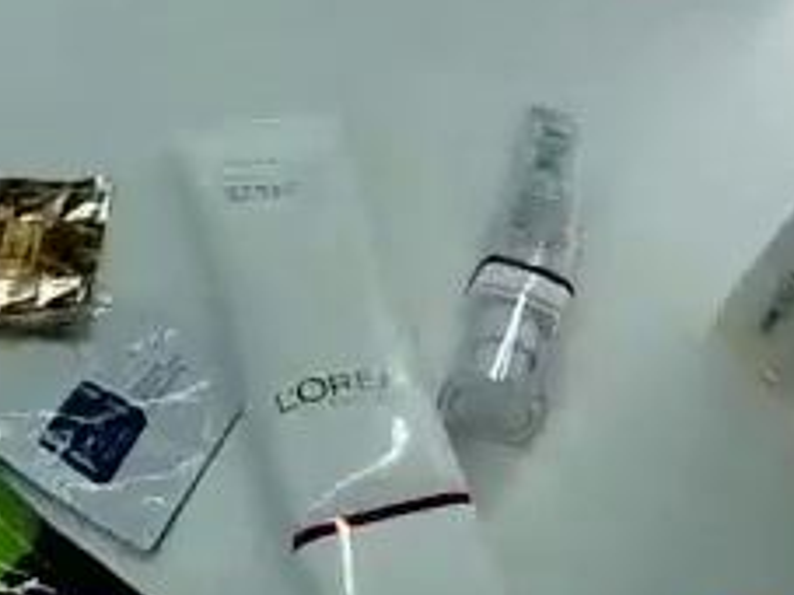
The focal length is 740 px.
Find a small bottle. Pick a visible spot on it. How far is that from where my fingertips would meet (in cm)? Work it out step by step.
Where the fingertips would meet: at (394, 582), depth ≈ 12.4 cm
Small bottle: at (526, 271), depth ≈ 20.8 cm
Forward = object depth − fingertip depth = 20.8 − 12.4 = 8.4 cm
Right of the fingertips ≈ 3.6 cm
Down from the fingertips ≈ -5.8 cm
Straight-line distance = √(forward² + right² + down²) = √(8.4² + 3.6² + (-5.8)²) = 10.8 cm
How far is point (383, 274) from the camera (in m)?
0.210
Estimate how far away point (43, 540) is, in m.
0.156
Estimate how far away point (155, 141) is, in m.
0.248
